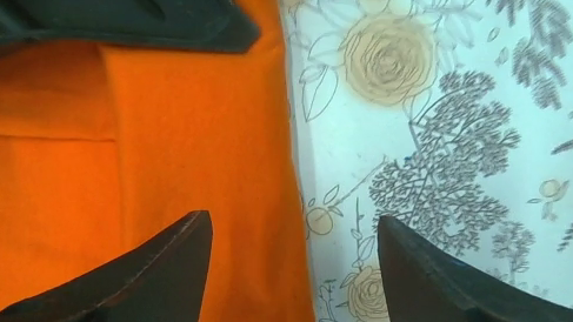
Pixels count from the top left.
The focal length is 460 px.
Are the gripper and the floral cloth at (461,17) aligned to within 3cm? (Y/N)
N
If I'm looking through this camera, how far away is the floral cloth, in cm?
20.0cm
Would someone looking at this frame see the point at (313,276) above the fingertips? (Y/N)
N
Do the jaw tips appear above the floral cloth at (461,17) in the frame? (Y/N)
N
